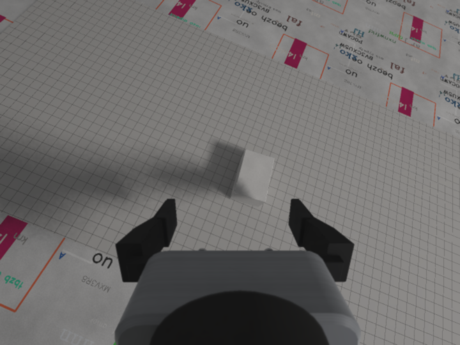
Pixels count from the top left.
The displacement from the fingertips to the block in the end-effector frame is 2 cm to the right, 1 cm up and 4 cm forward.
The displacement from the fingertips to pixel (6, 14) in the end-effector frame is 26 cm to the left, 17 cm up and 16 cm forward.
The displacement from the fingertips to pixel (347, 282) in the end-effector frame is 11 cm to the right, 9 cm down and 1 cm forward.
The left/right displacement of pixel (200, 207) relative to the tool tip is 3 cm to the left.
